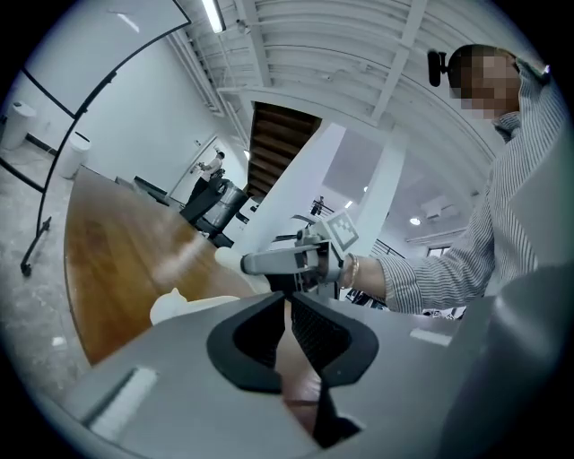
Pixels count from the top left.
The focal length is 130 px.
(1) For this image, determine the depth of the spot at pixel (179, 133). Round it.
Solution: ~7 ft
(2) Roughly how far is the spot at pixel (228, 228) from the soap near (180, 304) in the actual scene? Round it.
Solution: ~7 ft
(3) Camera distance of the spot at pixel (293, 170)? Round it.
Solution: ~5 ft
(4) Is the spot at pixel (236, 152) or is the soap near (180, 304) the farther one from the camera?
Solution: the spot at pixel (236, 152)
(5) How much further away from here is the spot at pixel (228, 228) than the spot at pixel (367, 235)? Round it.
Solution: ~4 ft
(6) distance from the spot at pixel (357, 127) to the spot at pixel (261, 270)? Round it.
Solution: ~7 ft
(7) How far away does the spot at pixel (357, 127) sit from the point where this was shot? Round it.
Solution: ~5 ft
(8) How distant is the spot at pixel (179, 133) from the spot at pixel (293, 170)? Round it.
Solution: ~10 ft
